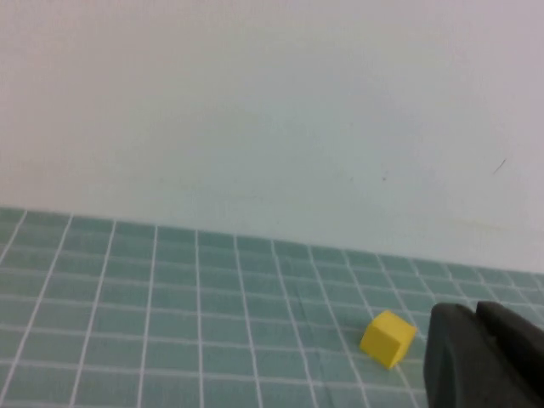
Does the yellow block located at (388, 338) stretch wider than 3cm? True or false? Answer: true
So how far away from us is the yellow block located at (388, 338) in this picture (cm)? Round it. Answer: I'd say 49cm.
